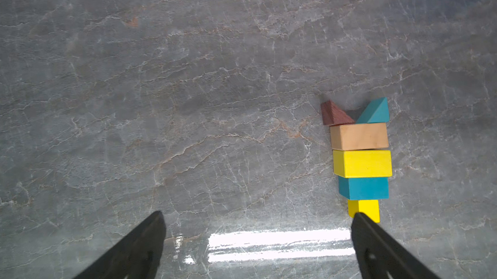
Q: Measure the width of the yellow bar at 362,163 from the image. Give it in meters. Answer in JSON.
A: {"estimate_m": 0.030}
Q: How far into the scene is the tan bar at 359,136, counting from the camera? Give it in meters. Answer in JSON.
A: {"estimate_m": 0.230}
